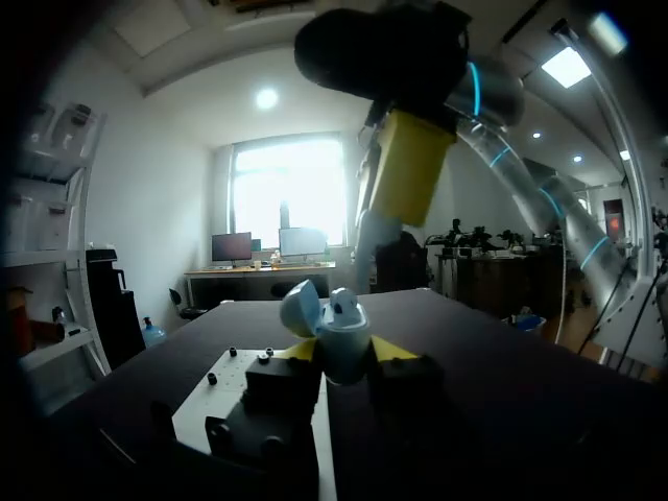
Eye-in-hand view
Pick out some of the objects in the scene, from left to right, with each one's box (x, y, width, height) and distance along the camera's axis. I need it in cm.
- black office chair: [169, 288, 39, 32]; 153.5 cm
- wooden desk: [185, 262, 151, 44]; 204.7 cm
- computer monitor: [212, 232, 40, 30]; 241.2 cm
- black office chair: [270, 282, 27, 17]; 207.5 cm
- computer monitor: [279, 228, 48, 28]; 245.7 cm
- black office chair: [376, 231, 53, 61]; 168.9 cm
- wooden desk: [436, 254, 127, 64]; 127.6 cm

